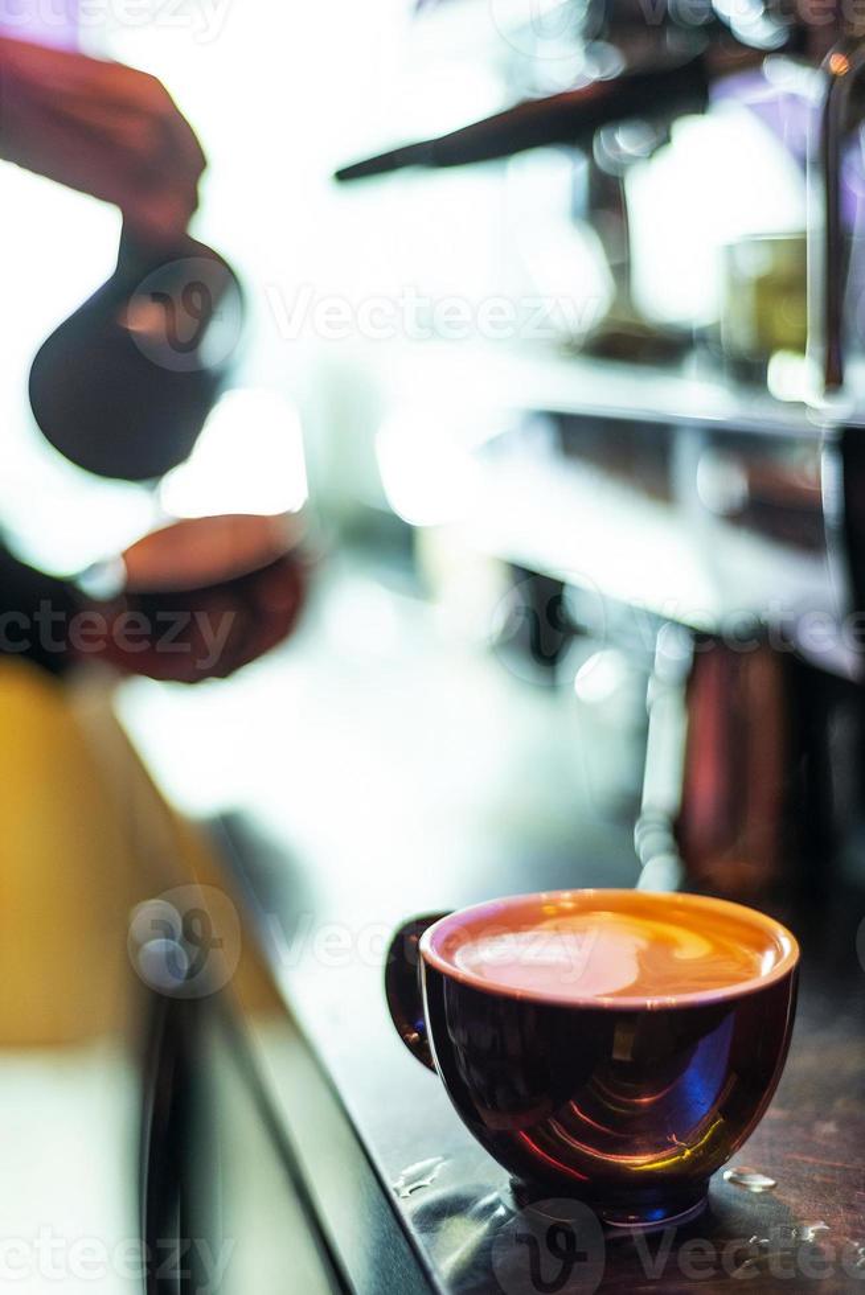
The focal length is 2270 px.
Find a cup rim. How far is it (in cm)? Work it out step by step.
Position in the image: (618, 998)
Opposite edges: (419, 948), (798, 953)
Size in the image = sqrt((798 - 419)^2 + (953 - 948)^2) = 379 px
Real size: about 9.3 cm
Distance = focal length * real size / size in the image = 2270 * 9.3 / 379 = 55.7 cm
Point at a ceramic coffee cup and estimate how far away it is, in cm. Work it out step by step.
Position in the image: (601, 1037)
Opposite edges: (386, 990), (779, 1073)
Size in the image = sqrt((779 - 386)^2 + (1073 - 990)^2) = 402 px
Real size: about 9.7 cm
Distance = focal length * real size / size in the image = 2270 * 9.7 / 402 = 54.8 cm
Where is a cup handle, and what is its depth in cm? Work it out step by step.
Position in the image: (409, 987)
Opposite edges: (406, 923), (413, 1056)
Size in the image = sqrt((413 - 406)^2 + (1056 - 923)^2) = 133 px
Real size: about 3.5 cm
Distance = focal length * real size / size in the image = 2270 * 3.5 / 133 = 59.7 cm
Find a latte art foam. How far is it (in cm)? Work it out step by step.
Position in the image: (617, 954)
Opposite edges: (453, 957), (778, 954)
Size in the image = sqrt((778 - 453)^2 + (957 - 954)^2) = 325 px
Real size: about 8.3 cm
Distance = focal length * real size / size in the image = 2270 * 8.3 / 325 = 58.0 cm
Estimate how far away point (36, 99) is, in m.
0.637
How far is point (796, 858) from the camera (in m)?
0.850
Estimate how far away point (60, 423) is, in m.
0.625
